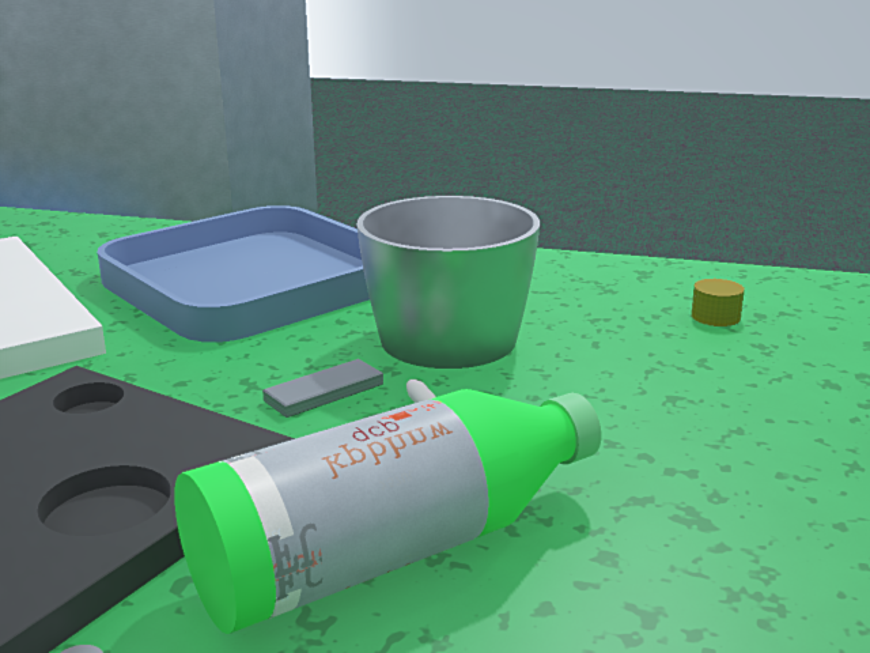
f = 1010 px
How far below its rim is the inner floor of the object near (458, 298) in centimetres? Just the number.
7.3
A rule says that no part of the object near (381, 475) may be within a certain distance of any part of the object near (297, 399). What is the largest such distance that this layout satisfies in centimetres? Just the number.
10.2
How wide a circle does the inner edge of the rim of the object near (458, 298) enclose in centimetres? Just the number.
10.0
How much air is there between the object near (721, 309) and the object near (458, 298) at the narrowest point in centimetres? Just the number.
11.3
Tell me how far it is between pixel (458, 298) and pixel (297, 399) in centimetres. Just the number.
10.4
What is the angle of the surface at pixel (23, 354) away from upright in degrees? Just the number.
0
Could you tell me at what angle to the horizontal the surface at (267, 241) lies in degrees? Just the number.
0
